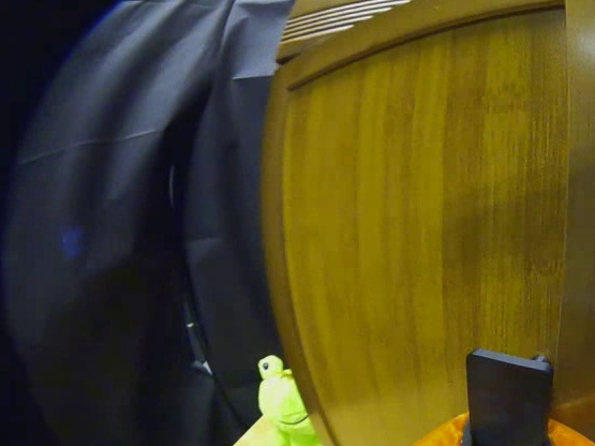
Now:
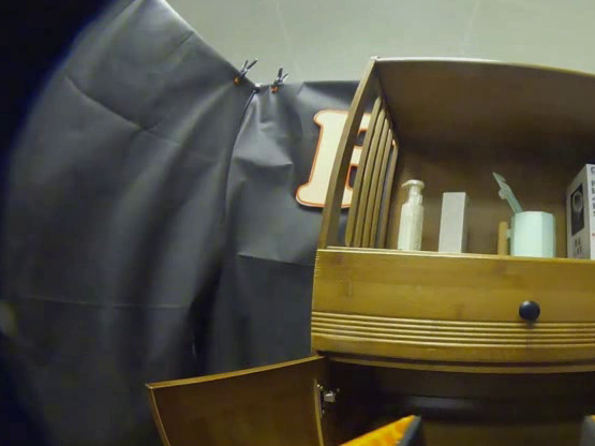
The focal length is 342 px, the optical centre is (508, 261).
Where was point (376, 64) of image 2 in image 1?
out of view
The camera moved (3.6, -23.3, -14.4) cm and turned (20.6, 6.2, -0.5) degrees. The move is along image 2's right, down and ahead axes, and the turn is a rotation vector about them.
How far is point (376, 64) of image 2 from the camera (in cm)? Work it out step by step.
Match in image 1: out of view, so can't triangulate
Depth by eye ≈ 53.9 cm
